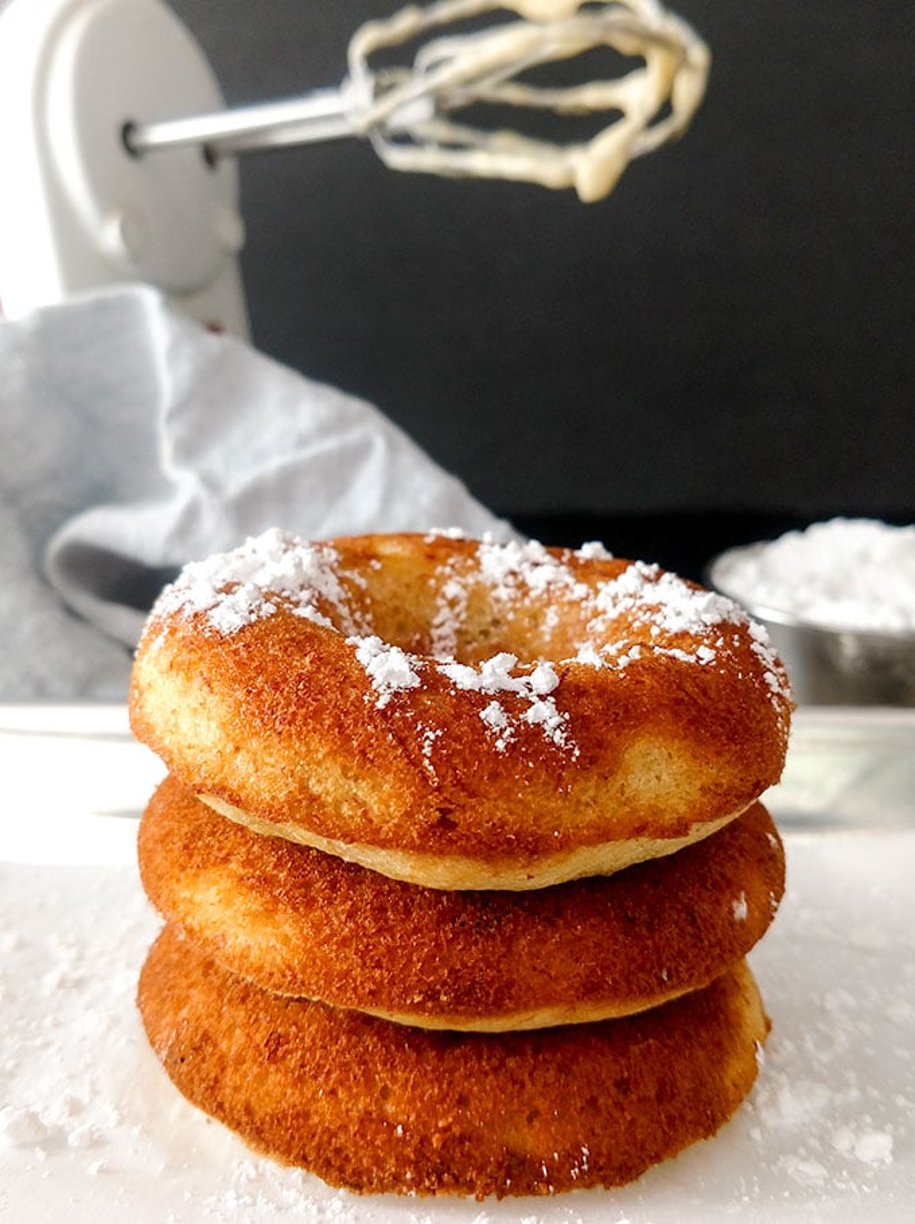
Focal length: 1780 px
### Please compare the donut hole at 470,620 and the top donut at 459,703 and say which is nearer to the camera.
top donut

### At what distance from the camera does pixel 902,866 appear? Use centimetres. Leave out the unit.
28.9

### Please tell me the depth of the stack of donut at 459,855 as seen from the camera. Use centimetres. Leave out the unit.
20.1

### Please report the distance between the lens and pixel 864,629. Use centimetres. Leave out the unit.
37.1

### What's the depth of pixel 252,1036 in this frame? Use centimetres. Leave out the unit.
22.1

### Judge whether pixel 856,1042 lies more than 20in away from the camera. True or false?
false

